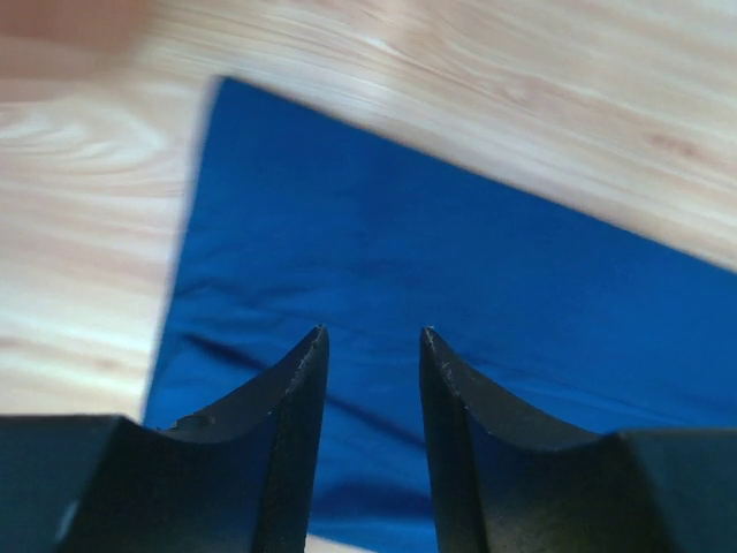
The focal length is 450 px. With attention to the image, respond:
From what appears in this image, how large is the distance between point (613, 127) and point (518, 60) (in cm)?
5.4

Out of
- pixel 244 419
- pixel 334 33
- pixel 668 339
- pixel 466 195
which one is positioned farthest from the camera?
pixel 668 339

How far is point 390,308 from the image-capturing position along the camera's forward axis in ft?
0.767

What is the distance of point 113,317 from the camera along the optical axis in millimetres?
236

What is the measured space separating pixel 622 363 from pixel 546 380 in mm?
42

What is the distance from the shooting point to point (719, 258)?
0.226m

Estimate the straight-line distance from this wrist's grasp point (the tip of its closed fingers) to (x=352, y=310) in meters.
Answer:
0.086

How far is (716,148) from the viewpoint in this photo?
0.208m

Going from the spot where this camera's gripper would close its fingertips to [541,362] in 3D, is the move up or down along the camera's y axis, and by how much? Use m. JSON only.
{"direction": "down", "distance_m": 0.025}

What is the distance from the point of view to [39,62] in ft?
0.636

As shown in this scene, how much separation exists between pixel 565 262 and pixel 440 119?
0.312 ft

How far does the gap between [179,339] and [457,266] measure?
0.152m

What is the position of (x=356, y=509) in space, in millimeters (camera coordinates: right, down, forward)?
(-12, 143, 277)

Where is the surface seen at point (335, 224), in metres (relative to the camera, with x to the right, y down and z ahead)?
(-0.020, -0.027, 0.219)

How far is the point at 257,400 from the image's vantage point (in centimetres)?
8.7

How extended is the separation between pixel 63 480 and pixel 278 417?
0.159 feet

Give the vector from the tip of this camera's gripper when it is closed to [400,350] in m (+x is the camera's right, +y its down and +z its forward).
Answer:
(0.014, 0.018, 0.094)

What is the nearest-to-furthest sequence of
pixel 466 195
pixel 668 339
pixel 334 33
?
1. pixel 334 33
2. pixel 466 195
3. pixel 668 339

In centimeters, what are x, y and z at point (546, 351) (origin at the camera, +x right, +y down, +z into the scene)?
(9.2, 3.9, 24.2)

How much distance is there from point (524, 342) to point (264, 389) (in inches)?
7.11

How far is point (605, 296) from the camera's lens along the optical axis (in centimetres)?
23.2

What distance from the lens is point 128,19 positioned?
0.188 m

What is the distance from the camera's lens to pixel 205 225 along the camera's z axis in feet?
0.717

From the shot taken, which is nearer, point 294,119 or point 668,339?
point 294,119

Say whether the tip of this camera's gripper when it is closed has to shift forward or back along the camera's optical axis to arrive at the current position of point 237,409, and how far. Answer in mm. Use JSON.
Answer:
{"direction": "back", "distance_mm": 67}

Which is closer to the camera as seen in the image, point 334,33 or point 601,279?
point 334,33

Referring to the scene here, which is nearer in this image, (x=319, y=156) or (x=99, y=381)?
(x=319, y=156)
